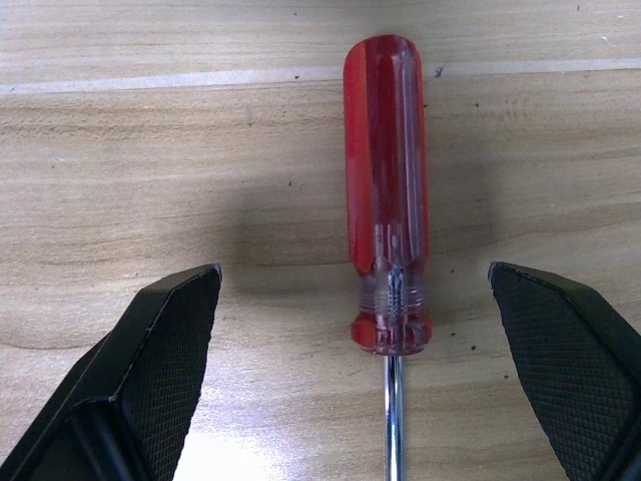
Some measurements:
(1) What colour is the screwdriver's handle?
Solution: The screwdriver's handle is red.
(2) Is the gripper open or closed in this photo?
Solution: It is open.
(3) Tell me the distance from the viewpoint to the red-handled screwdriver seen at (390, 229). Answer in millimeters. No need to be exact. Answer in JSON.
Solution: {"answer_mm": 104}
(4) Depth reading at the table seen at (150, 150)? Answer in millimeters. No need to be exact. Answer in JSON.
Solution: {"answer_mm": 119}
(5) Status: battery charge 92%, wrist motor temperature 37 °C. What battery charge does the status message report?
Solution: 92%
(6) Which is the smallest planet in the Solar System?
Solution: Mercury
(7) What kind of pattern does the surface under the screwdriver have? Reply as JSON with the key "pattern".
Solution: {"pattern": "wood grain"}
